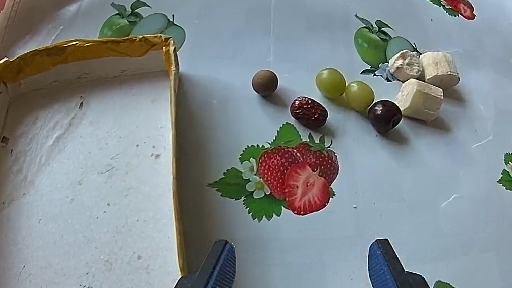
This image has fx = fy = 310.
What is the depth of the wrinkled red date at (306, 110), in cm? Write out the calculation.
Real size ≈ 3.1 cm
Endpoints: (292, 101), (325, 123)
Size in pixels = √((325 - 292)² + (123 - 101)²) = 40 px
Distance from the camera = focal length · real size / size in pixels = 310 · 3.1 / 40 = 24.0 cm
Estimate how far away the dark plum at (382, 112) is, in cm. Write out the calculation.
Real size ≈ 2.6 cm
Endpoints: (374, 102), (394, 127)
Size in pixels = √((394 - 374)² + (127 - 102)²) = 32 px
Distance from the camera = focal length · real size / size in pixels = 310 · 2.6 / 32 = 25.2 cm
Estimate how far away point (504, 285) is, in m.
0.206
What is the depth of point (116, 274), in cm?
16.6
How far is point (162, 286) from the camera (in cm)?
17.0
